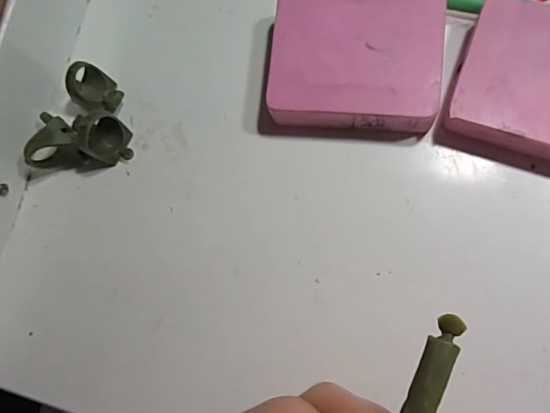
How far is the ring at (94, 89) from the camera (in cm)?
24.2
